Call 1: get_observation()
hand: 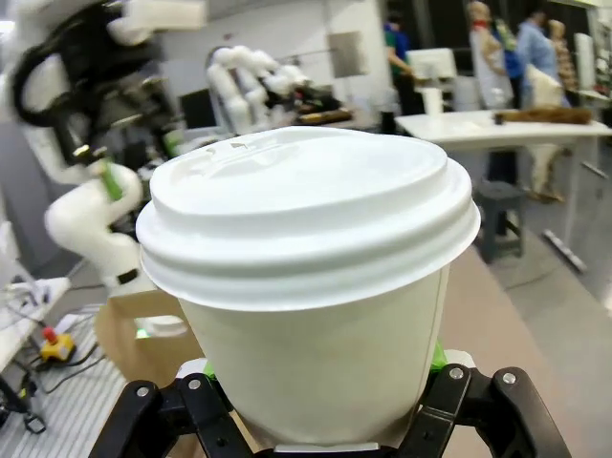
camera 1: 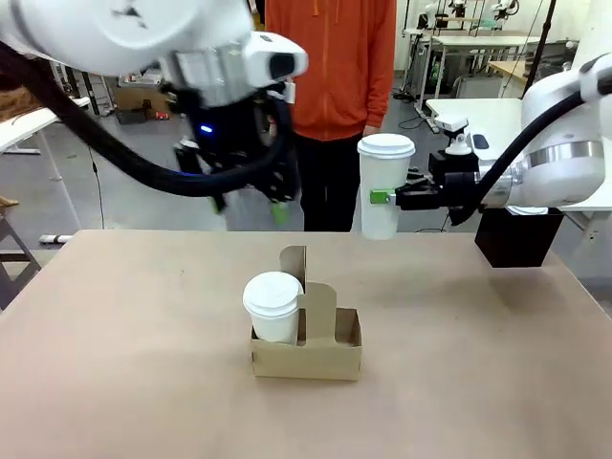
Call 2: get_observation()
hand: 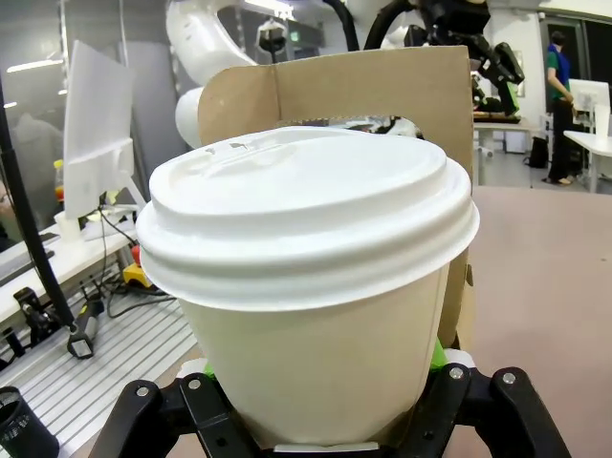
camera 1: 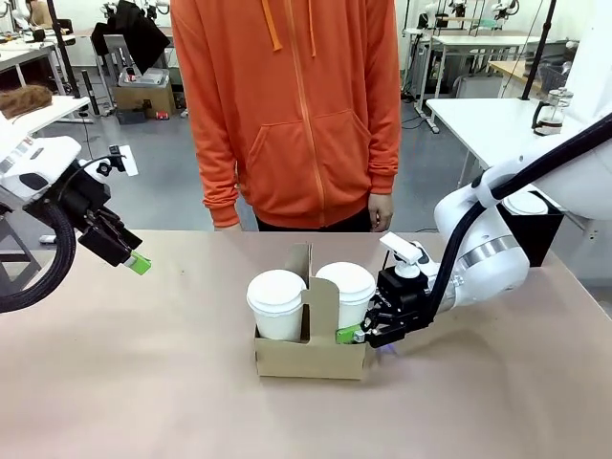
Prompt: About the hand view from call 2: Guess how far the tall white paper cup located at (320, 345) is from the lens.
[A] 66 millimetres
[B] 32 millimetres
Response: A

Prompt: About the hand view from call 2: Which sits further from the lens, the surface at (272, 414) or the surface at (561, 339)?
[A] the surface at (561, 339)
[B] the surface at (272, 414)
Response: A

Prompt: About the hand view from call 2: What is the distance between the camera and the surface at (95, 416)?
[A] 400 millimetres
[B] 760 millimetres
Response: A

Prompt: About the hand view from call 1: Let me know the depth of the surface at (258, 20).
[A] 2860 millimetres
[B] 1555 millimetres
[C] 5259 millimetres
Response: C

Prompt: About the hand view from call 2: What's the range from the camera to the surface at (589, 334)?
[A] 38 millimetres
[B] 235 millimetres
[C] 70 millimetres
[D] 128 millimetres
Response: B

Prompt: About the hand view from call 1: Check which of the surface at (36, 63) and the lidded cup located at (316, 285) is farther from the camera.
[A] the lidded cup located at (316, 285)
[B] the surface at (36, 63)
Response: B

